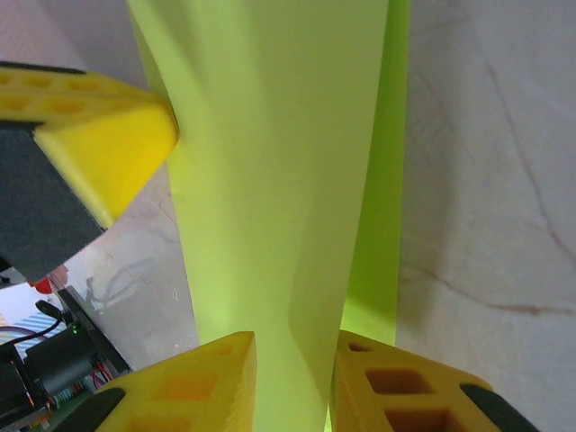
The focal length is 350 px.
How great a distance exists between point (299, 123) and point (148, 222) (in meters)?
0.118

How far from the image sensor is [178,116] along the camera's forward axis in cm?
11.7

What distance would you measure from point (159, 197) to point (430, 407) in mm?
130

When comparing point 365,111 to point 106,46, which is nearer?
point 365,111

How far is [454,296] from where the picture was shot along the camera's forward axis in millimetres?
71

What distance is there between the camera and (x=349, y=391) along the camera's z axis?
0.203 feet

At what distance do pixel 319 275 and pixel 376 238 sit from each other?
0.024 m

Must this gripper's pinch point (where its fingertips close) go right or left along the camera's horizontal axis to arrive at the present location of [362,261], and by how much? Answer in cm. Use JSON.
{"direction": "right", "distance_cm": 1.7}

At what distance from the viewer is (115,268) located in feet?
0.817

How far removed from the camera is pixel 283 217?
0.099 meters

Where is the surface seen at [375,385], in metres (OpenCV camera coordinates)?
(0.019, 0.035, 0.072)

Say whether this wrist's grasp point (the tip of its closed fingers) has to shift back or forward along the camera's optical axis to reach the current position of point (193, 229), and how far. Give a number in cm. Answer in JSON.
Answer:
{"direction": "forward", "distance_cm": 4.7}

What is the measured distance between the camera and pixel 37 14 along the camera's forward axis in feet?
0.578

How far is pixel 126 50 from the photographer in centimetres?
12.7

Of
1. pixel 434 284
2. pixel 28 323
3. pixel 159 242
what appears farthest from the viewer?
pixel 28 323

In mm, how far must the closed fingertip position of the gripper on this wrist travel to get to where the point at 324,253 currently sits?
27

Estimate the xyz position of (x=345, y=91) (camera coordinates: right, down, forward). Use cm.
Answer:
(1.2, -2.6, 7.1)

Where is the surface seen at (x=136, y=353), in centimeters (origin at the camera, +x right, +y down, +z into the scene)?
(-12.9, 11.9, 30.7)

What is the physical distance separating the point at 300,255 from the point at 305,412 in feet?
0.209

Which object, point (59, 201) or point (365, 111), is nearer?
point (365, 111)

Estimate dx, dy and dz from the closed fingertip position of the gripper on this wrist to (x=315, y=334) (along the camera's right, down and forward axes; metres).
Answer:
(0.008, 0.000, 0.013)

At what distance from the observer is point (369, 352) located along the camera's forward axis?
3.02 inches

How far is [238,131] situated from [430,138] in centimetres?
5.5

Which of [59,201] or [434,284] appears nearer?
[434,284]

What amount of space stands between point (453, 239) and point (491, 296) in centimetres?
1.3

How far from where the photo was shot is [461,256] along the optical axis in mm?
67

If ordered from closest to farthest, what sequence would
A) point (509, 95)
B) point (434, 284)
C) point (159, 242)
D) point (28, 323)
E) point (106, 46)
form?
point (509, 95)
point (434, 284)
point (106, 46)
point (159, 242)
point (28, 323)
